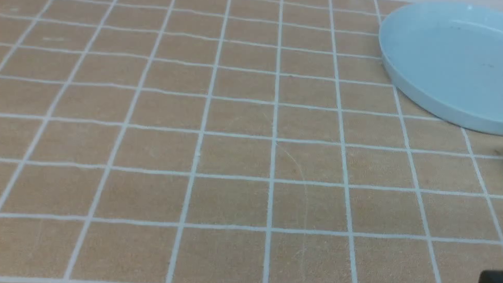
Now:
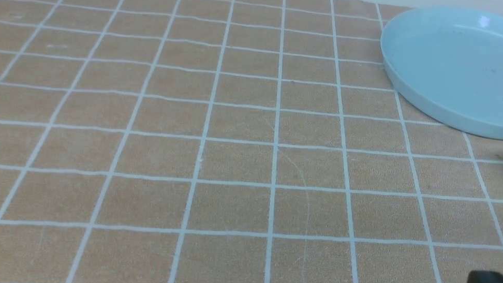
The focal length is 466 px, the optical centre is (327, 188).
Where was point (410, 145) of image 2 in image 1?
[408, 140]
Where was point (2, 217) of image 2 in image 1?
[0, 209]
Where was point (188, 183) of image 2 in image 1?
[186, 177]
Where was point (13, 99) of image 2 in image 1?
[10, 91]
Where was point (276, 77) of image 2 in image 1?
[274, 71]
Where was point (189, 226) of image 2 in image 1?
[187, 220]
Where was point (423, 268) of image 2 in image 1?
[422, 262]
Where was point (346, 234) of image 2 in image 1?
[345, 229]
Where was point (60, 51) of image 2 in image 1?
[57, 44]
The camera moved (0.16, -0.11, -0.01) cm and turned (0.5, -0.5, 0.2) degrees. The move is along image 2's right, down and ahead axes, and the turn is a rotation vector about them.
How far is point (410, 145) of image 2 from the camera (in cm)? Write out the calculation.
In image 1: (408, 140)
Lens distortion: small
With the camera's turn undone = (408, 140) rotated by (-0.5, 0.5, -0.2) degrees = (412, 144)
Shift in x = 412 - 410 = 2 px, too small to triangulate
Estimated depth: about 34.2 cm
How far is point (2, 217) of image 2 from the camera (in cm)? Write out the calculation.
In image 1: (0, 209)
Lens distortion: small
With the camera's turn undone = (0, 209) rotated by (-0.5, 0.5, -0.2) degrees = (6, 214)
Shift in x = 6 - 2 = 4 px, too small to triangulate
Estimated depth: about 25.2 cm
